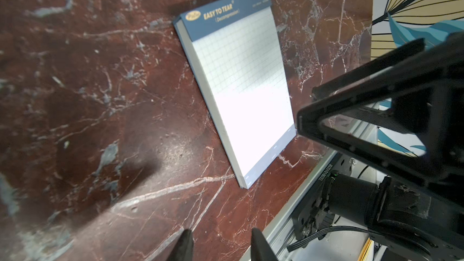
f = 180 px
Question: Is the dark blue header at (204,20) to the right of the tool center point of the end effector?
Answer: No

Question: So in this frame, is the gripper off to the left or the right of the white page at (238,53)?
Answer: Left

